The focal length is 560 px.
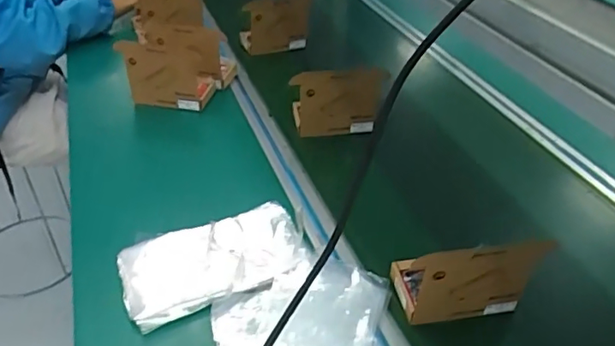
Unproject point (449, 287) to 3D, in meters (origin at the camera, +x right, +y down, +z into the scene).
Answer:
(0.153, 0.123, 0.599)

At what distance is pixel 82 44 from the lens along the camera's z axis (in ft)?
3.89

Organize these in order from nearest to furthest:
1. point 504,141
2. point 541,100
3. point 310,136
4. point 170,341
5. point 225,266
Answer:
point 170,341
point 225,266
point 310,136
point 541,100
point 504,141

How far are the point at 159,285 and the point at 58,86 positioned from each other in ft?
3.48

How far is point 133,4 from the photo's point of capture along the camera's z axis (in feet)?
3.96

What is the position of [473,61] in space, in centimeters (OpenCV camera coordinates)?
(36.1, -24.4, 121.2)

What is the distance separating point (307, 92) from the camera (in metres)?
0.89

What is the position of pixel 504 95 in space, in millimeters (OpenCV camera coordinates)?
(471, -185, 1327)

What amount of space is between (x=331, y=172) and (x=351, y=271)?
1.169ft

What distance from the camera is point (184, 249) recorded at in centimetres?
68.2

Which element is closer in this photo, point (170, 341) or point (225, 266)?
point (170, 341)

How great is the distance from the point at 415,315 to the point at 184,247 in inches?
11.36

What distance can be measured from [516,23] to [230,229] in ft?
1.53

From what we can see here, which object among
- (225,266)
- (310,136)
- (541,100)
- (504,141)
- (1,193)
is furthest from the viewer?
(1,193)

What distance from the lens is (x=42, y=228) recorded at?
177.6 cm

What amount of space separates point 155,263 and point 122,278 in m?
0.05

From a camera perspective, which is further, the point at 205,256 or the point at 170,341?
the point at 205,256

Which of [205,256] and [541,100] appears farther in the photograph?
[541,100]

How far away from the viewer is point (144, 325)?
61.4 centimetres

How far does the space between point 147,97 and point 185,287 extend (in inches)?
18.81

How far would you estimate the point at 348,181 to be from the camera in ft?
3.36

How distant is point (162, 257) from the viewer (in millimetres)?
677

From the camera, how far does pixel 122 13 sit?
1.24 m
